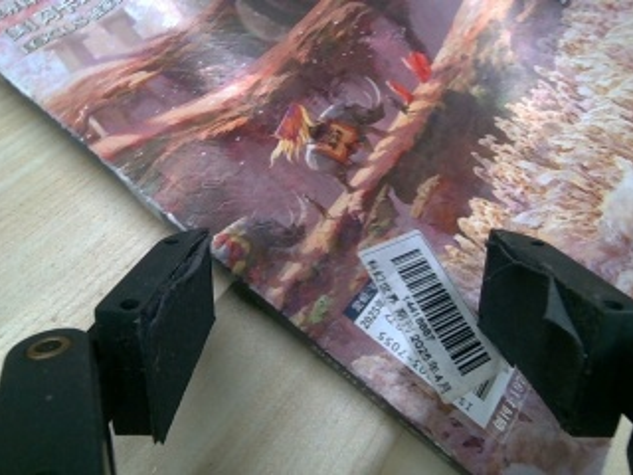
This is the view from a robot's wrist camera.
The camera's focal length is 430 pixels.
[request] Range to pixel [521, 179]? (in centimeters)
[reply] Its depth is about 13.1 cm.
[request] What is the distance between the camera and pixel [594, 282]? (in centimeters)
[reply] 7.4 cm or so.
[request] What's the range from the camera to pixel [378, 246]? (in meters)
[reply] Somewhere near 0.110 m.
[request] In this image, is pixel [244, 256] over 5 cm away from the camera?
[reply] Yes.
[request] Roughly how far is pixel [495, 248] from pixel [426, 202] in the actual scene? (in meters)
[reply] About 0.033 m, straight-line.
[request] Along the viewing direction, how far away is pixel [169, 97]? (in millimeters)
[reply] Roughly 124 mm.
